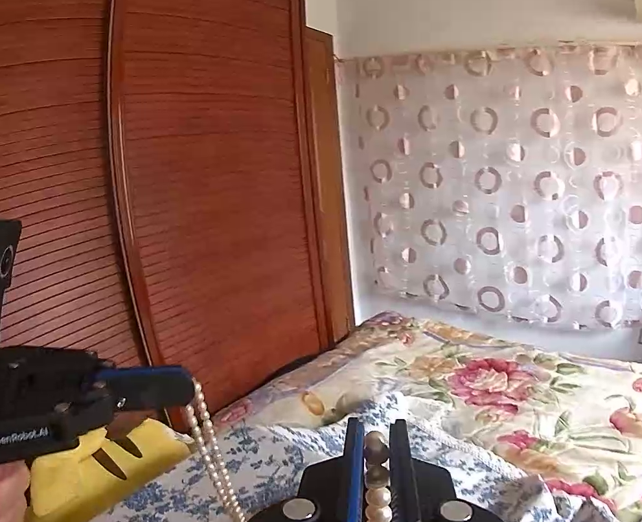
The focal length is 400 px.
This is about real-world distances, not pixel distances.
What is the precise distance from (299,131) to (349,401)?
3.058 ft

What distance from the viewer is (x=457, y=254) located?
82.96 inches

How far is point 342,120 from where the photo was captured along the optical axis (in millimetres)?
2385

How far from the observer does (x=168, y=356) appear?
1020 millimetres

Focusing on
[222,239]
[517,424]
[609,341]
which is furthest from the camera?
[609,341]

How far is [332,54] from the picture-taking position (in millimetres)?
2292

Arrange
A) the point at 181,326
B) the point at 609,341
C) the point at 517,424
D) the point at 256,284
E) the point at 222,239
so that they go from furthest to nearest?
the point at 609,341 → the point at 256,284 → the point at 222,239 → the point at 181,326 → the point at 517,424

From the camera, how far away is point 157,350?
0.992 metres

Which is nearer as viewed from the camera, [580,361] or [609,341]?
[580,361]

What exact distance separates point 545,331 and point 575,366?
33.98 inches

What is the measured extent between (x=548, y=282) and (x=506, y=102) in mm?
960

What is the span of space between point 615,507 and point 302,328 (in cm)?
116.1

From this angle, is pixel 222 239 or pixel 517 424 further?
pixel 222 239

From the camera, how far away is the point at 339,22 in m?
2.275

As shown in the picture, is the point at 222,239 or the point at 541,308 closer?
the point at 222,239

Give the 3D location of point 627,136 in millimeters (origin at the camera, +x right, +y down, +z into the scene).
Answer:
(1382, -672, 1407)

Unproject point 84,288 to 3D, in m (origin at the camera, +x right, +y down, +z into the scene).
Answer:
(-0.590, 0.040, 0.868)

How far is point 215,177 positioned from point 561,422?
1.185 meters

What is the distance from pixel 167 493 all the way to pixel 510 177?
1963 millimetres

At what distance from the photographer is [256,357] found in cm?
127.6

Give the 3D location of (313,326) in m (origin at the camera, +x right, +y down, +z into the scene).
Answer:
(-0.030, 0.247, 1.495)

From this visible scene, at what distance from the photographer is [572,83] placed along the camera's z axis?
5.013 ft

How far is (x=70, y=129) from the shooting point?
2.662ft
